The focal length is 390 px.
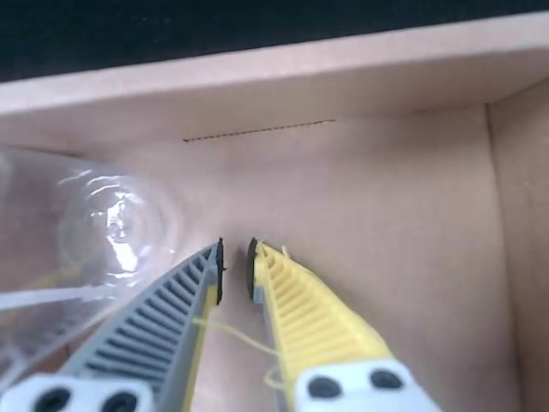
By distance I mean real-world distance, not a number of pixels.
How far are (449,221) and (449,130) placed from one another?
0.099ft

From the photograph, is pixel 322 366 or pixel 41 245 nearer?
pixel 322 366

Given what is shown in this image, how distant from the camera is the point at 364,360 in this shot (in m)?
0.08

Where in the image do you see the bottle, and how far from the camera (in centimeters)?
[103, 223], 13.8 centimeters

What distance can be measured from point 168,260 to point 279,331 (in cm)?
5.8

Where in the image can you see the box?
(343, 81)

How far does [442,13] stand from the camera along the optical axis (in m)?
0.13

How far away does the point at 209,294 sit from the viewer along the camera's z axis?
10.9 cm

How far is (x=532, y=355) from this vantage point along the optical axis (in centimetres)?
12.1

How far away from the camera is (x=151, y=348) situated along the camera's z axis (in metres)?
0.09

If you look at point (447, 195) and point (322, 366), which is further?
point (447, 195)

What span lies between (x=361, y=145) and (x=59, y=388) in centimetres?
10.7

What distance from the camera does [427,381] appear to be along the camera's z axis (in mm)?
130

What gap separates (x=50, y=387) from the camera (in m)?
0.07

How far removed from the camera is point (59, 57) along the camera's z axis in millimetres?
141

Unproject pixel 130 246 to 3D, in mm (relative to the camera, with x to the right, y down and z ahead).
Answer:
(-47, 16, 137)

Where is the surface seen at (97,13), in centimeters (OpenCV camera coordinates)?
(-5.9, -6.7, 14.0)

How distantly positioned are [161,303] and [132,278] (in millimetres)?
44
